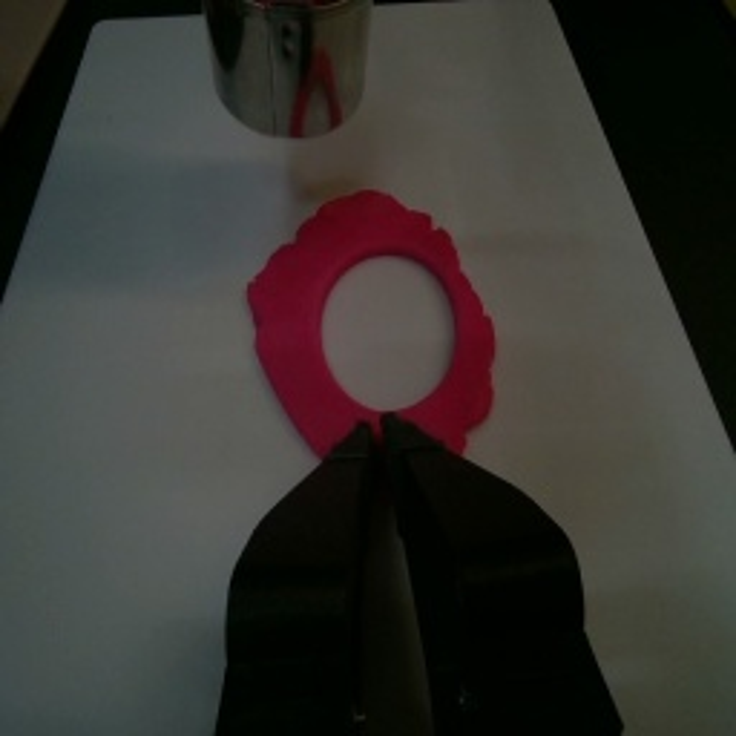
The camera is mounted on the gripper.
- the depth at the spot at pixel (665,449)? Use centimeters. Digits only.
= 15.6
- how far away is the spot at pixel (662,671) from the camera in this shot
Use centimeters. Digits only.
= 12.9
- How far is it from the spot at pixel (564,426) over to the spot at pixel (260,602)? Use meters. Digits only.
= 0.128
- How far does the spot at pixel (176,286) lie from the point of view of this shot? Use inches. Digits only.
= 7.5
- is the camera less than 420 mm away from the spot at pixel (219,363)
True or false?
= True.
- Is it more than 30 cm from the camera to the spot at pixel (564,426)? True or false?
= False.
